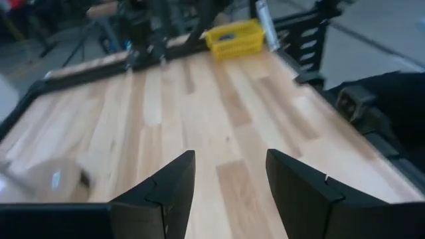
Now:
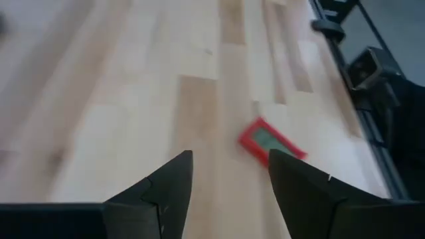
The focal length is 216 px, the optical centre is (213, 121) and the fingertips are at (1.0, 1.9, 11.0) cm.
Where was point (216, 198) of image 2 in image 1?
out of view
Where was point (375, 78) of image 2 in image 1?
[360, 108]
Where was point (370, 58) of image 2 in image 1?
[348, 97]
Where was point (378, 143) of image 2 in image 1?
[395, 156]
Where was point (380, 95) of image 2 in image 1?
[373, 119]
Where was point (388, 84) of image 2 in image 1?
[374, 108]
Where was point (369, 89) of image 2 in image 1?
[361, 116]
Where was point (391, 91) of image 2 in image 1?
[378, 113]
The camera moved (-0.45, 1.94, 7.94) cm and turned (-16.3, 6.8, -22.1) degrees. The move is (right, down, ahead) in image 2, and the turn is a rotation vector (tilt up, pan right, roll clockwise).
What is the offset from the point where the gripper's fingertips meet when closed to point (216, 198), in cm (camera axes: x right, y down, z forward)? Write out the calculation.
Same point in image 1: out of view, so can't triangulate
Estimated depth ≈ 19.2 cm
Right of the camera = (x - centre x) · depth / focal length = (216 - 213) · 19.2 / 216 = 0.3 cm
Down from the camera = (y - centre y) · depth / focal length = (198 - 121) · 19.2 / 216 = 6.8 cm
Offset = (right, down, depth) - fingertips = (0.3, 6.8, 19.2) - (1.0, 1.9, 11.0) = (-0.7, 4.9, 8.2) cm
Between the fingers? no
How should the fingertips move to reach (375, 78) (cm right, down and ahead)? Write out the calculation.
Same point in image 1: (360, 108)
Lens distortion: small
With the camera's turn undone = (360, 108) rotated by (16.3, -6.8, 22.1) degrees = (334, 99)
Parallax in x = 334 - 375 = -41 px
Pixels from centre = 334 - 213 = 121 px
Depth = (focal length · move right - pixels from centre · move ahead) / parallax = (216 · (-0.45) - 121 · 7.94) / (-41) = (-97.2 - 960.74) / (-41) = -1057.94 / (-41) = 25.8 cm
Right of the camera ≈ 19.6 cm
Down from the camera ≈ -5.2 cm
Offset = (right, down, depth) - fingertips = (19.6, -5.2, 25.8) - (1.0, 1.9, 11.0) = (18.6, -7.1, 14.8) cm
Between the fingers? no
